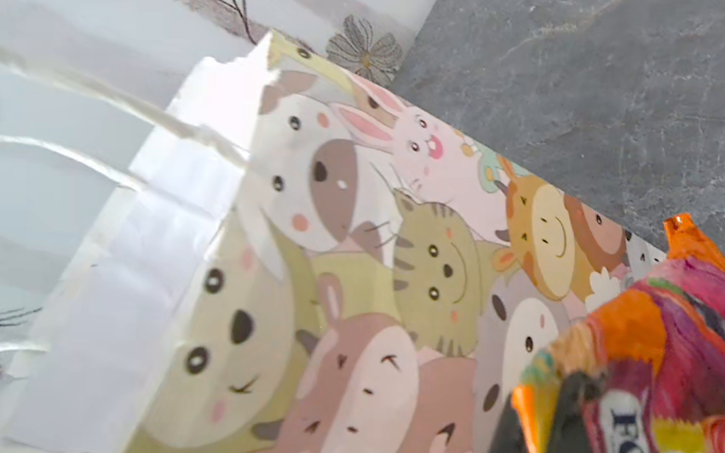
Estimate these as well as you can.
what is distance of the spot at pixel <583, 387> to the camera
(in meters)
About 0.090 meters.
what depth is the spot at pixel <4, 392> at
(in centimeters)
Depth: 30.3 centimeters.
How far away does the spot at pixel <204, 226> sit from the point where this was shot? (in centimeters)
I'd estimate 35.2 centimeters.
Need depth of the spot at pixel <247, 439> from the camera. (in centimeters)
About 17.2 centimeters from the camera.
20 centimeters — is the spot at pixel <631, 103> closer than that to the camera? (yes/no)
No
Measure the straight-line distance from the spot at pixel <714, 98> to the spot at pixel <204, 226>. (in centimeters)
Roughly 32.6 centimeters in a straight line.
